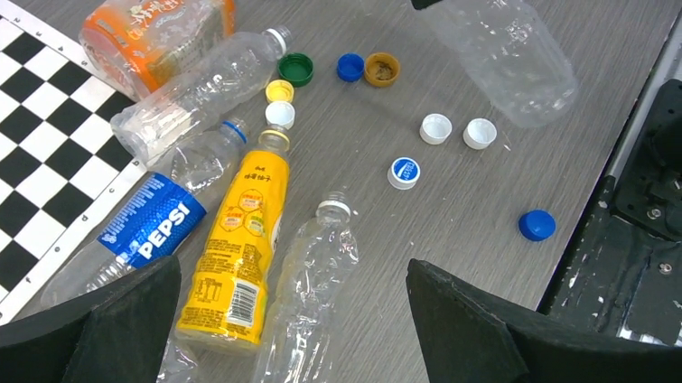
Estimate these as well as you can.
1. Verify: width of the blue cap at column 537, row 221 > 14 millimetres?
Yes
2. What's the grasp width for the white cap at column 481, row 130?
~35 millimetres
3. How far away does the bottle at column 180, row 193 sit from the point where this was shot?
~335 millimetres
